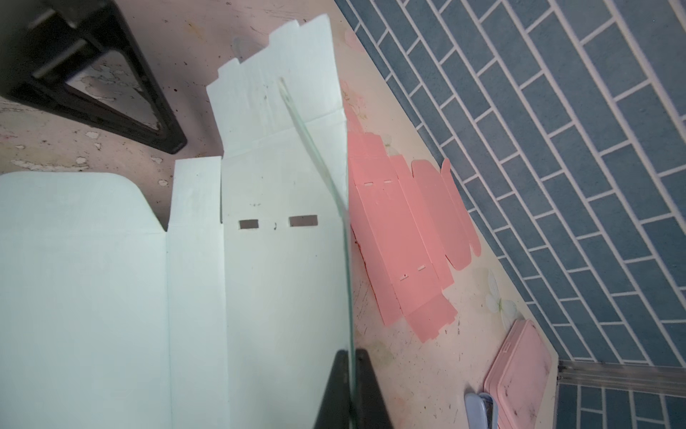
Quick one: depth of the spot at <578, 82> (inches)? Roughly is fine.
15 inches.
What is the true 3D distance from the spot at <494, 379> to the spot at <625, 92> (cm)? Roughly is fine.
44 centimeters.
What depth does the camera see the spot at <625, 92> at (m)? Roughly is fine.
0.35 meters.
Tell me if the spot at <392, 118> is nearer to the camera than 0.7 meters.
Yep.
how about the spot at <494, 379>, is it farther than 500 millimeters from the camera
Nope.
